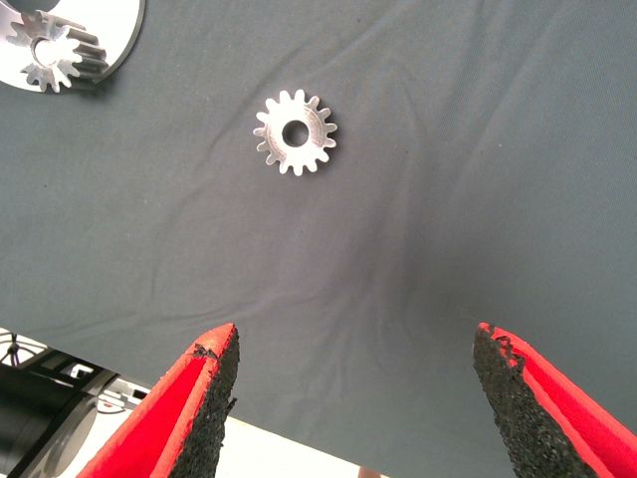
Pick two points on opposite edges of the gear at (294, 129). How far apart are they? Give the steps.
True span ≈ 4.9 cm
Opposite edges: (293, 168), (297, 90)
Apparent span = √((297 − 293)² + (168 − 90)²) = 78 px
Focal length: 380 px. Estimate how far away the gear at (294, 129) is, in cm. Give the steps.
Depth = focal length × true span / apparent span = 380 × 4.9 / 78 = 23.9 cm
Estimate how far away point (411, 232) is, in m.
0.27
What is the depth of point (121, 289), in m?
0.29
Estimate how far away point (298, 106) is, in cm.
23.6
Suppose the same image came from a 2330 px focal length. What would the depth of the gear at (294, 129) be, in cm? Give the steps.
Depth = focal length × true span / apparent span = 2330 × 4.9 / 78 = 146.4 cm
